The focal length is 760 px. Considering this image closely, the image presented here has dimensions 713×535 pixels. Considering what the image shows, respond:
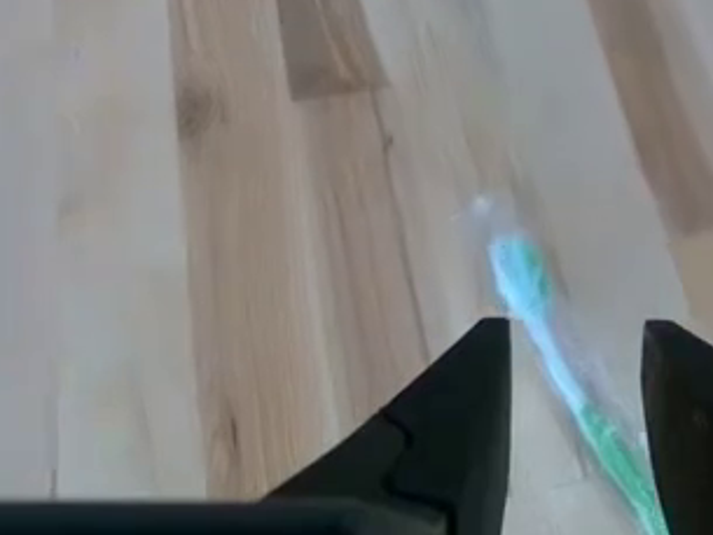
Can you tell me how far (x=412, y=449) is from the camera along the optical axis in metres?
0.068

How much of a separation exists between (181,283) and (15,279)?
5.5 centimetres

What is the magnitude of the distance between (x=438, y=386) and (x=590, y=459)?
0.190 meters

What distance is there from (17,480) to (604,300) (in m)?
0.201

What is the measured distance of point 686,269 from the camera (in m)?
0.271

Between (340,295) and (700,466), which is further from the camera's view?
(340,295)

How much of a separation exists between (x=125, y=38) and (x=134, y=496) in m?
0.177

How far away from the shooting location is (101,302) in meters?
0.283

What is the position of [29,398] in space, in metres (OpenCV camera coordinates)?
(-0.103, 0.042, 0.273)

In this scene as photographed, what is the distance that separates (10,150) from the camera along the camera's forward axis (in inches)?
12.06

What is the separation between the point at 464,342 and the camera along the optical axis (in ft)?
0.314

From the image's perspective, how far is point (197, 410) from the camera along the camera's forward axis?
10.51 inches

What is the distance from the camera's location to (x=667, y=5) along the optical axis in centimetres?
31.5

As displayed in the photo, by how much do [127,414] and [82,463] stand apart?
0.019 meters

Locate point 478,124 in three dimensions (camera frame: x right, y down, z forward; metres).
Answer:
(0.049, -0.057, 0.299)

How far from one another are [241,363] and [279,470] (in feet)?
0.126

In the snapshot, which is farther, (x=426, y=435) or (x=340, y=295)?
(x=340, y=295)

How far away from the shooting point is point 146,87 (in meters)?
0.314

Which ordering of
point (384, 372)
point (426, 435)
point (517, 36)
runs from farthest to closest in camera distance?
point (517, 36), point (384, 372), point (426, 435)

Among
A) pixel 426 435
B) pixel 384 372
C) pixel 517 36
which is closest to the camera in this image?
pixel 426 435

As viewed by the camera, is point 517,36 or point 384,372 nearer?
point 384,372

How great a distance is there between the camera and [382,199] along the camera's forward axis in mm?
290

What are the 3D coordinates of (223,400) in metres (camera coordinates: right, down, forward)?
(-0.042, 0.044, 0.267)
